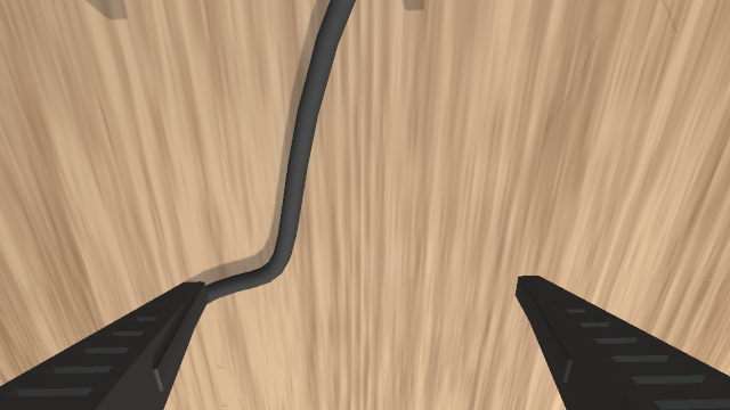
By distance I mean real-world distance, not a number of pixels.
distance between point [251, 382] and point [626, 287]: 0.168 m
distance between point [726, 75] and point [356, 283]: 0.144 m
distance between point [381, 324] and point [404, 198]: 0.060 m
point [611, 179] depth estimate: 0.154 m
